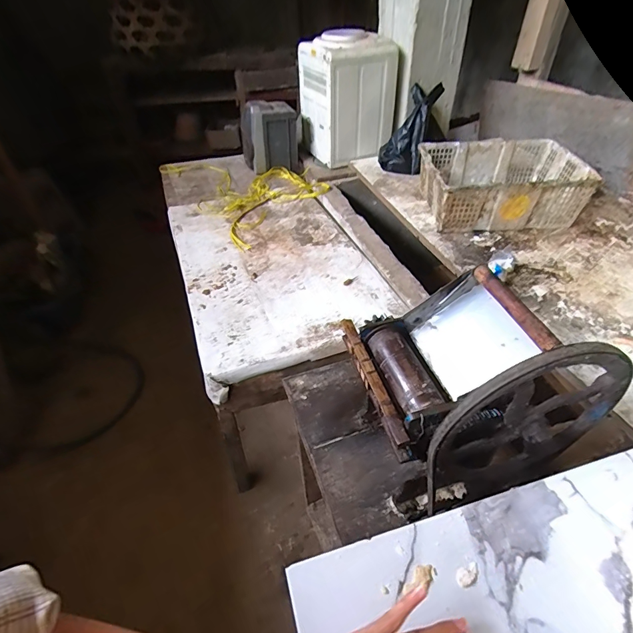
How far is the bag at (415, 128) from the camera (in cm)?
147.5
